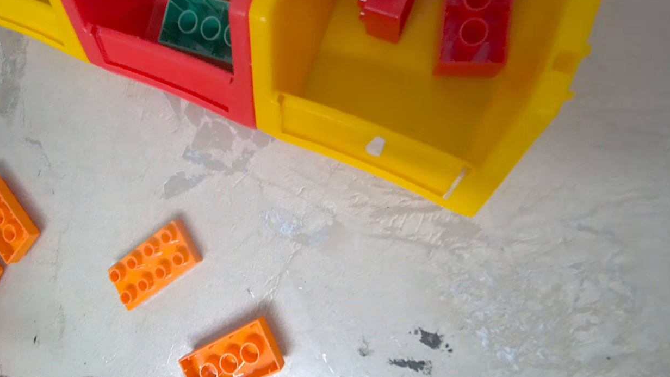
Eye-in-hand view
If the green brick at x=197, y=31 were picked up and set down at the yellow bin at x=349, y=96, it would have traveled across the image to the right.
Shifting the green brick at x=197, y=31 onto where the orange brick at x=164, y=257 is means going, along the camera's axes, 2.8 centimetres to the left, 13.1 centimetres down and 2.7 centimetres forward.
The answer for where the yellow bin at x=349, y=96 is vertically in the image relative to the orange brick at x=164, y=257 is up.
